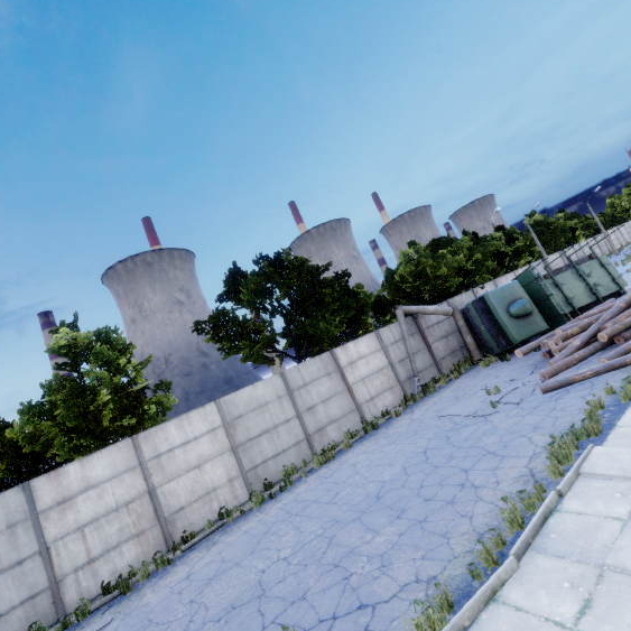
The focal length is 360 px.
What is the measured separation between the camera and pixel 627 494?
569 centimetres

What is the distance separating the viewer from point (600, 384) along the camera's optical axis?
33.1 ft

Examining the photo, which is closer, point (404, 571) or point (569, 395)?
point (404, 571)

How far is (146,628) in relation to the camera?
25.5ft

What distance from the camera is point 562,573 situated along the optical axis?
190 inches

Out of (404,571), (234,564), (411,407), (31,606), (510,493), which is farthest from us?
(411,407)

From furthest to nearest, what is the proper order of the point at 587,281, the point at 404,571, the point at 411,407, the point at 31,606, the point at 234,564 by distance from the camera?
the point at 587,281, the point at 411,407, the point at 31,606, the point at 234,564, the point at 404,571

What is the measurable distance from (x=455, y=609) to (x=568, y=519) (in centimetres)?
227

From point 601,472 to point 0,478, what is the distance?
18.4 metres

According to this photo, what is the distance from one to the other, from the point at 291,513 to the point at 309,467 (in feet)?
10.5

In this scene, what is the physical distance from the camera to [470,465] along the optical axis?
872 cm

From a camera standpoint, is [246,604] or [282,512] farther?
[282,512]

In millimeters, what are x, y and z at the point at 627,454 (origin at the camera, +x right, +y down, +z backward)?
(5494, 2446, -6551)

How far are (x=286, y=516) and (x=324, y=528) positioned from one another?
2.07m

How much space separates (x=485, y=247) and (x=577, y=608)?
32.4 meters

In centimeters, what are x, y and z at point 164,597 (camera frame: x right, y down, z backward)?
(-357, 666, -873)

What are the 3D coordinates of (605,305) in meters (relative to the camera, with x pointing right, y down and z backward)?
(11.97, -0.42, -15.01)

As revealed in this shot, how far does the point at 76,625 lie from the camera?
9.24 metres

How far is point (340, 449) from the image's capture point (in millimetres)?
14441

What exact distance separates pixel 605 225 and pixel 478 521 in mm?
91705

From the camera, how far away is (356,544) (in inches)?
295

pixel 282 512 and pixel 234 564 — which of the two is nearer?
pixel 234 564

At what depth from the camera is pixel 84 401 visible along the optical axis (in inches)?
483
